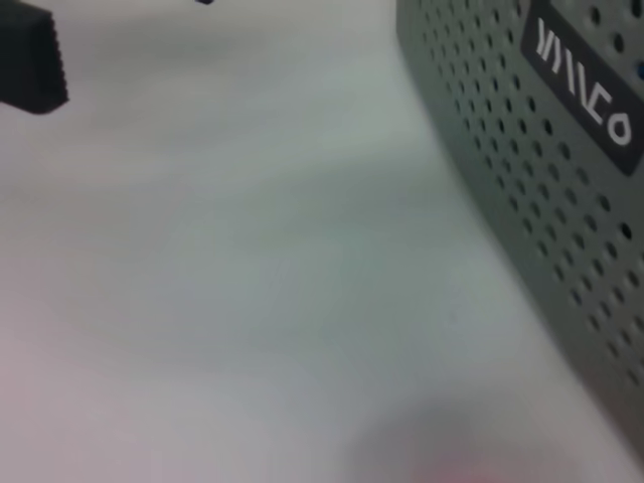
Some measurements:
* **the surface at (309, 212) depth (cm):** 28.1
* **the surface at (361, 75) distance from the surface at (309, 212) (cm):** 9.0
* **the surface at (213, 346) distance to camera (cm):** 24.8
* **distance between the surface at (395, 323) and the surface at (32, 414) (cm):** 14.5
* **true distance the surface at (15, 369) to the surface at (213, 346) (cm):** 7.8
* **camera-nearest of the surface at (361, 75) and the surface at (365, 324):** surface at (365, 324)
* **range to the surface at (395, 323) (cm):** 25.2
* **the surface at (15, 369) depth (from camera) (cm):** 24.5
